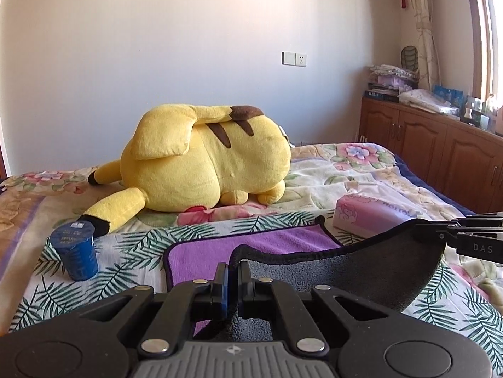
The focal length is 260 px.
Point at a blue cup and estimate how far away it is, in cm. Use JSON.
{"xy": [74, 252], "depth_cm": 28.9}
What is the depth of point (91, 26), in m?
1.04
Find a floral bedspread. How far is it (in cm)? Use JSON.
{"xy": [339, 171], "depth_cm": 78.5}
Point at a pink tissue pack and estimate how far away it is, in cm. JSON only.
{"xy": [374, 210], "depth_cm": 41.0}
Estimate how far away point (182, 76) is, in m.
1.34
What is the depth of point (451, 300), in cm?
27.6
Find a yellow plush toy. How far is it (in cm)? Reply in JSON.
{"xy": [210, 164], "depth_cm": 53.5}
